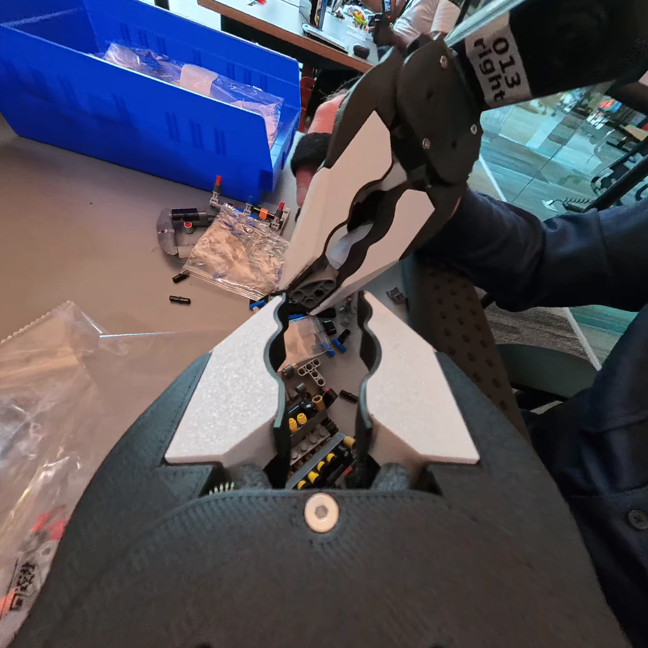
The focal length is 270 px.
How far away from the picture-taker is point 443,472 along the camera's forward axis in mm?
59

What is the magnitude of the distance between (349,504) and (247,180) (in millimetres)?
339

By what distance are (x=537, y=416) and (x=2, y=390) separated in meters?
0.557

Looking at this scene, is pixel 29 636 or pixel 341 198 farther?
pixel 341 198

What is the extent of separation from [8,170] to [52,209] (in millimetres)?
71

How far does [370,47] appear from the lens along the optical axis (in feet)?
4.377

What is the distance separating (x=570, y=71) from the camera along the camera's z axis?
116 millimetres

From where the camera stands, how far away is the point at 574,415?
1.004 feet

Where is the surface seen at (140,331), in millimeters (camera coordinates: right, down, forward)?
(-146, 6, 216)

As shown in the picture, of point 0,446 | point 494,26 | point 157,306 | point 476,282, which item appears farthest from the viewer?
point 476,282

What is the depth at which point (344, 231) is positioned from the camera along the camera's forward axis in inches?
13.95

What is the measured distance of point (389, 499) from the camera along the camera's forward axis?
51 millimetres

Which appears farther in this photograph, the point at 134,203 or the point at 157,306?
the point at 134,203

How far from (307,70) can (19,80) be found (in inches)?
80.53

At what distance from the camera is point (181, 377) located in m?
0.083

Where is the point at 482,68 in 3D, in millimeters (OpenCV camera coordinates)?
(85, -137, 146)

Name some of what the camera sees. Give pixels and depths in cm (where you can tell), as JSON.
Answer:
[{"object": "clear bag", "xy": [238, 255]}, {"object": "blue bin", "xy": [140, 105], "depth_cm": 25.7}]

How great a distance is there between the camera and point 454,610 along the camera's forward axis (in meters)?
0.039
